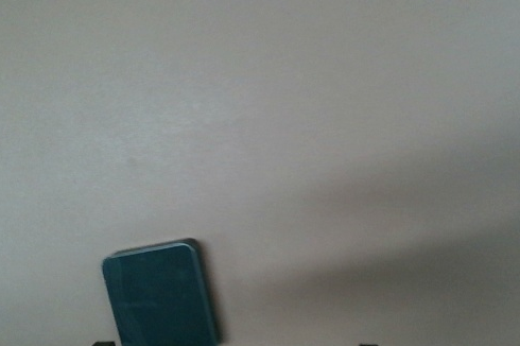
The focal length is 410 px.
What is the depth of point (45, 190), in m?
0.312
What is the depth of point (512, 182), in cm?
27.8
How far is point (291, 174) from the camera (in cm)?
29.2
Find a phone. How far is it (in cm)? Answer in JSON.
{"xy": [161, 300], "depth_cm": 29.8}
